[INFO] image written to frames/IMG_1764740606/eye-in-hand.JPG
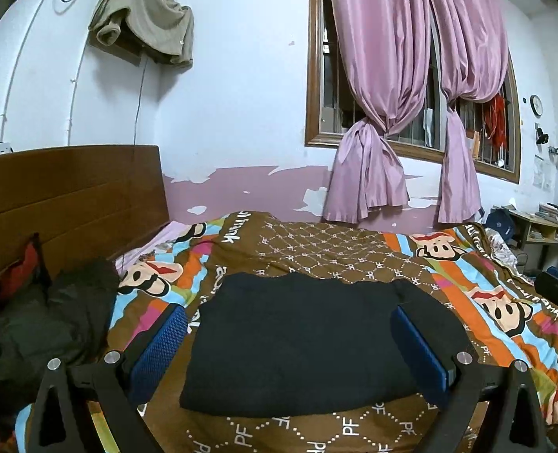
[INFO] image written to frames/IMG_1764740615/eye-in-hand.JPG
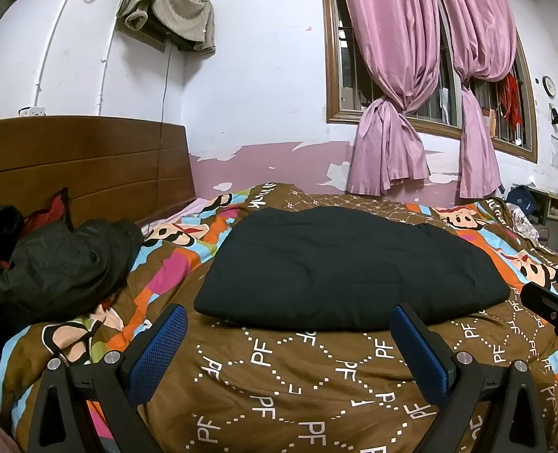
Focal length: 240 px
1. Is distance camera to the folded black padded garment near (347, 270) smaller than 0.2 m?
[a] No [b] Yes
a
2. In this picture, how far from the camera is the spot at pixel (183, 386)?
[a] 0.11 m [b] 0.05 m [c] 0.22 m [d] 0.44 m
c
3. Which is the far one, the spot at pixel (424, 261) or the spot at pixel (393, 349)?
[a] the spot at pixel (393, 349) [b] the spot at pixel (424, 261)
b
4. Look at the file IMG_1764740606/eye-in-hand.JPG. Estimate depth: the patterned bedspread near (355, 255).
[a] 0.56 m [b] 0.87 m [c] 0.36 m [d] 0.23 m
b
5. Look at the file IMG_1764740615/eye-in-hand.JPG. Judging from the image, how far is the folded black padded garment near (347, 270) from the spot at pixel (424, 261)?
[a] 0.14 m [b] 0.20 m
a
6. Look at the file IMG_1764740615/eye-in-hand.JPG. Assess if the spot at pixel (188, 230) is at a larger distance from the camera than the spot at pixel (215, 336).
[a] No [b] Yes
b
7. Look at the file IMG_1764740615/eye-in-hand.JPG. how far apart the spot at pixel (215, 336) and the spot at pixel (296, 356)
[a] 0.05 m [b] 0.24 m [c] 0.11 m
c
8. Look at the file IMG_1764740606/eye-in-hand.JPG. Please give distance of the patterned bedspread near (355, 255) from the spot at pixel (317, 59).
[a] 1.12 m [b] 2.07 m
a
